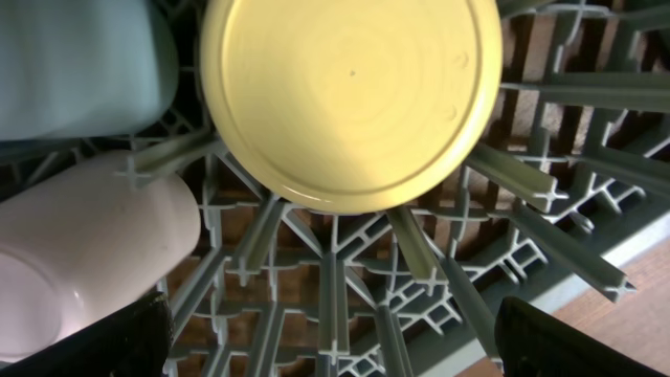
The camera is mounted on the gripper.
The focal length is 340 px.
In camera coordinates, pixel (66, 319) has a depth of 11.7 cm.
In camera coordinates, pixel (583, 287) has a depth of 20.8 cm.
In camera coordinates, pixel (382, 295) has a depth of 22.6 cm.
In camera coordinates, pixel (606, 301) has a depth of 24.7 cm.
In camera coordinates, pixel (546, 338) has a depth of 7.3 cm.
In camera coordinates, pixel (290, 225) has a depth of 20.8 cm.
